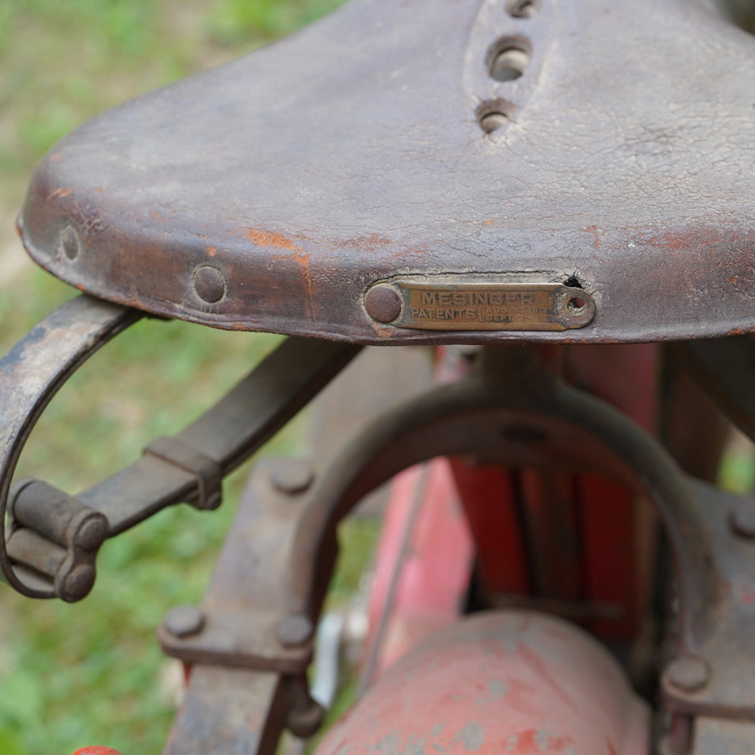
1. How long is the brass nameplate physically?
It measures roughly 5.8 centimetres.
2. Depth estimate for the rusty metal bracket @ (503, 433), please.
Estimated at 58.5 centimetres.
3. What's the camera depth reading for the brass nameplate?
The camera is 45.0 centimetres from the brass nameplate.
